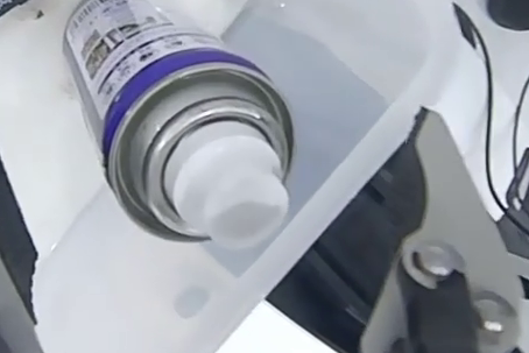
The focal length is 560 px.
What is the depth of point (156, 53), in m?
0.127
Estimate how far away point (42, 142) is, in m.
0.208
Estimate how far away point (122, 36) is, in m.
0.145
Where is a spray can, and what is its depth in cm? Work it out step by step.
Pixel: (191, 126)
Edge pixels: (99, 144), (272, 85)
Size in the image = √((272 − 99)² + (144 − 85)²) = 183 px
Real size ≈ 3.8 cm
Distance = focal length × real size ÷ size in the image = 560 × 3.8 ÷ 183 = 11.6 cm
